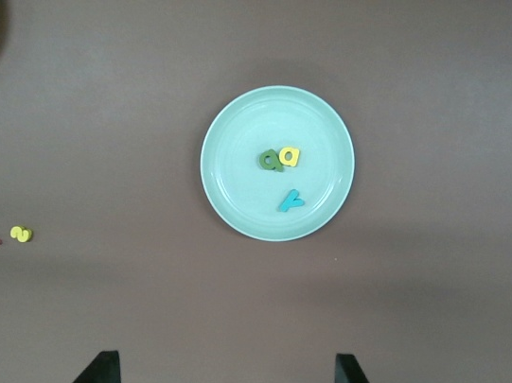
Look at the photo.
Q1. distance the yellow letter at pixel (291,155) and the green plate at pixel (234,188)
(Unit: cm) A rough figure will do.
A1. around 9 cm

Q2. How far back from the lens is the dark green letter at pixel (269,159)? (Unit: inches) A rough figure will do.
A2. around 19 in

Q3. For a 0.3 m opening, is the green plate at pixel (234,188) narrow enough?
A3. yes

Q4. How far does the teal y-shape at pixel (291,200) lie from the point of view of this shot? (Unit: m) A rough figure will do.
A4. around 0.49 m

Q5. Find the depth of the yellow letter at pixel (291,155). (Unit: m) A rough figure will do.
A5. around 0.48 m

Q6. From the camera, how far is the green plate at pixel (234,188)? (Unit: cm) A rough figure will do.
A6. around 49 cm

